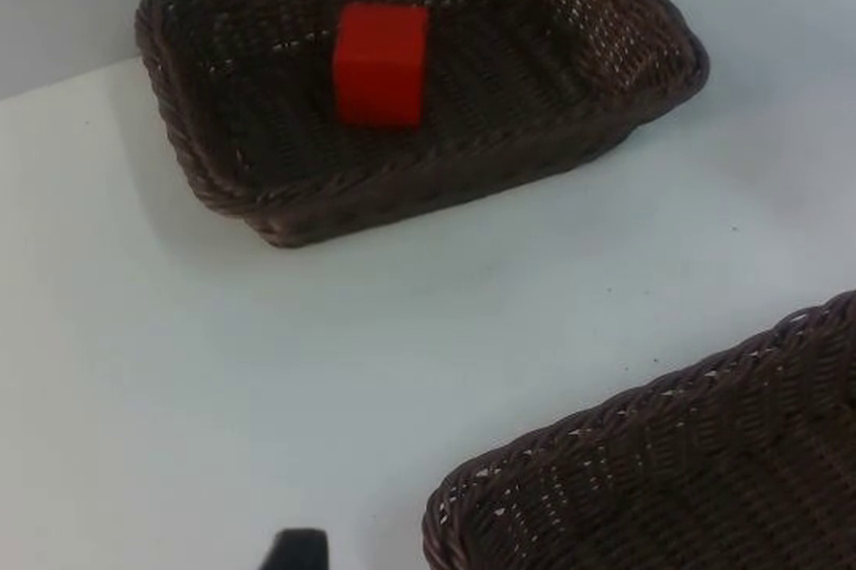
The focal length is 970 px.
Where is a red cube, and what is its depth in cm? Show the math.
Location: (381, 62)
Edges: (375, 127), (382, 4)
Span in the image = √((382 - 375)² + (127 - 4)²) = 123 px
Actual span ≈ 6.9 cm
Distance = focal length × actual span / span in the image = 970 × 6.9 / 123 = 54.4 cm
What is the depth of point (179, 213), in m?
0.572
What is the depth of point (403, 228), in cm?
56.2
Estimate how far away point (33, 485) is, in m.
0.477
